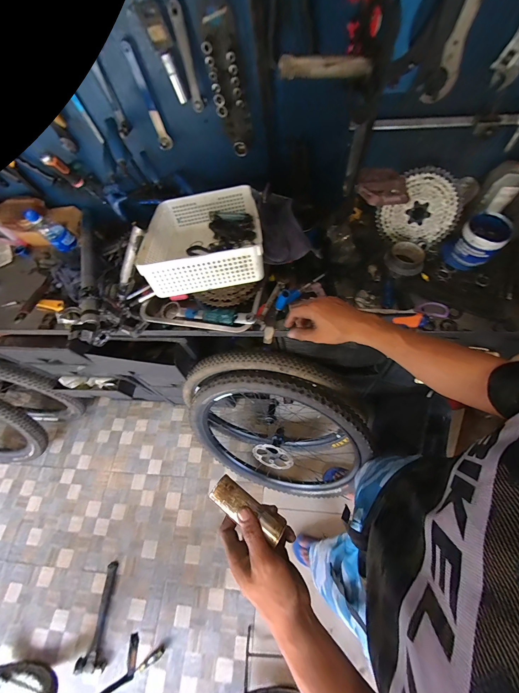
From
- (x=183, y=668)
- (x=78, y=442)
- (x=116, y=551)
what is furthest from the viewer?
(x=78, y=442)

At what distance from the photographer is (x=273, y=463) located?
3.503 feet

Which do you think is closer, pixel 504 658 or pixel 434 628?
pixel 504 658

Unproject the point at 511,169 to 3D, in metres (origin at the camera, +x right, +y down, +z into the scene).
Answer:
(0.616, -0.433, 0.612)

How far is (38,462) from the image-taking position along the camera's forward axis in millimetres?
1564

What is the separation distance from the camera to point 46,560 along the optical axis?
1368 millimetres

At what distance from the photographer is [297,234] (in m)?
0.633

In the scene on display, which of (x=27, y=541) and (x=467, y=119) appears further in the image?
(x=27, y=541)

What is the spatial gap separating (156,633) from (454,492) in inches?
58.46

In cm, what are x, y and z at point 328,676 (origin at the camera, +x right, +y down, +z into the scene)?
(7.4, 34.0, 30.1)

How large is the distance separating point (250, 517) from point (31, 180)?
3.459ft

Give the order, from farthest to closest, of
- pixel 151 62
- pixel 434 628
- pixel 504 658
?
pixel 151 62 → pixel 434 628 → pixel 504 658

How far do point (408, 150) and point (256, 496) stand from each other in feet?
4.639

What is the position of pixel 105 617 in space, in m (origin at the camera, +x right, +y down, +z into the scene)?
(-0.634, 1.118, 1.252)

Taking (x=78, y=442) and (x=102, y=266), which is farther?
(x=78, y=442)

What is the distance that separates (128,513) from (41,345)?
92.7 cm

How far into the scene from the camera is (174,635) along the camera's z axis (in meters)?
1.174

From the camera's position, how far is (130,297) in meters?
0.758

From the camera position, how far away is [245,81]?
1.801 ft

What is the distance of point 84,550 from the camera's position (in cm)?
136.3

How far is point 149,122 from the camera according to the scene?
65.0cm

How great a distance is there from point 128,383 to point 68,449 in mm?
698

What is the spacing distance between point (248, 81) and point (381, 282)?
53.9cm
